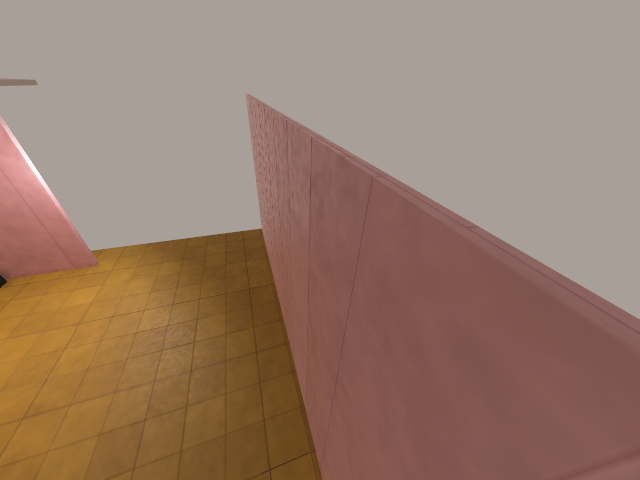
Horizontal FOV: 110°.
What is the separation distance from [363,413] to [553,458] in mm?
696

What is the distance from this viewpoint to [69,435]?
2274 millimetres

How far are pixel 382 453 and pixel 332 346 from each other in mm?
432

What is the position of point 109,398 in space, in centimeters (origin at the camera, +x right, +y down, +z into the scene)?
(-238.4, 179.5, 254.9)

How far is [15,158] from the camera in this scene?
10.326ft

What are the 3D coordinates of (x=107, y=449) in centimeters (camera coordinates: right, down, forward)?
(-207.9, 205.0, 220.1)

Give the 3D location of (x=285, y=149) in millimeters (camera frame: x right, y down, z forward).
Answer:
(-224, -588, 1462)

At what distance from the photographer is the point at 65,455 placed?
84.81 inches

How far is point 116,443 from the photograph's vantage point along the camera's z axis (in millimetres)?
2240

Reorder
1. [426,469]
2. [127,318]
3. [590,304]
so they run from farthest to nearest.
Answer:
[127,318], [426,469], [590,304]

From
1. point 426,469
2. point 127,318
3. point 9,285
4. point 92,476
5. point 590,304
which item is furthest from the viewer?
point 9,285

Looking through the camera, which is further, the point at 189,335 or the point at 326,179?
the point at 189,335

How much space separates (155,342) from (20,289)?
2865 mm

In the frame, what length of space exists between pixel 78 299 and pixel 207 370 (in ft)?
8.872

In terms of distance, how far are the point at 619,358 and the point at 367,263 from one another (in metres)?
0.451

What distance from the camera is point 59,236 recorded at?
3.836m

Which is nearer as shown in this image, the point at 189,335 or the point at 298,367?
the point at 298,367

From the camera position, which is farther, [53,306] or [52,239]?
[52,239]

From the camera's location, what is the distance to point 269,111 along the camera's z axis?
1.843 metres

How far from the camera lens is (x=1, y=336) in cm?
308.4

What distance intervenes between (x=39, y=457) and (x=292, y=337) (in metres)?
2.560

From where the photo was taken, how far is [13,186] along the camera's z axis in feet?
10.827

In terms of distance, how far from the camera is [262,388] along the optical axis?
2.701 m
